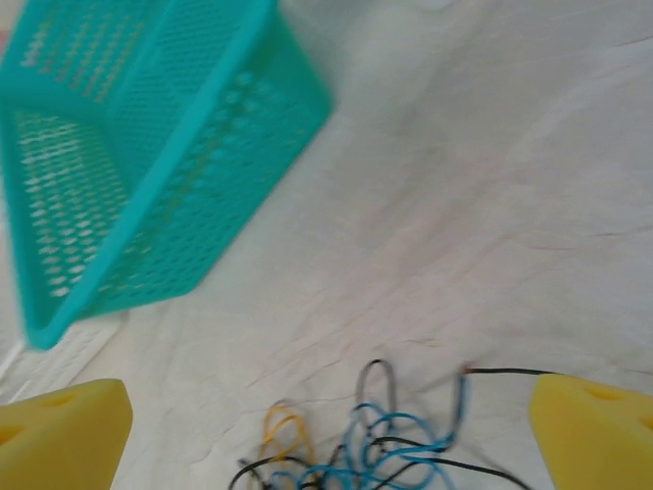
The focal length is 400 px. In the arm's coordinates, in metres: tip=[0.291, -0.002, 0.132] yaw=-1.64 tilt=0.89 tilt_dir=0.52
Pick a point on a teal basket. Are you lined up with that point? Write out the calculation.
Teal basket: at (155, 116)
Going straight down, the gripper lands at: (472, 370)
Gap right in the picture ~ -0.283 m
Gap up in the picture ~ 0.235 m
Picture right, in the arm's axes = (cos(yaw), sin(yaw)) = (cos(-1.64), sin(-1.64)) = (-0.069, -0.998)
Picture up, in the arm's axes = (-sin(yaw), cos(yaw)) = (0.998, -0.069)
Move = gap right * picture right + gap up * picture up = -0.283 * (-0.069, -0.998) + 0.235 * (0.998, -0.069) = (0.254, 0.266) m
Goal = tip + move = (0.291, -0.002) + (0.254, 0.266) = (0.545, 0.264) m
Length of the move = sqrt(0.254**2 + 0.266**2) = 0.368 m
Lined up (within 0.02 m)? 0.368 >= 0.02, so no
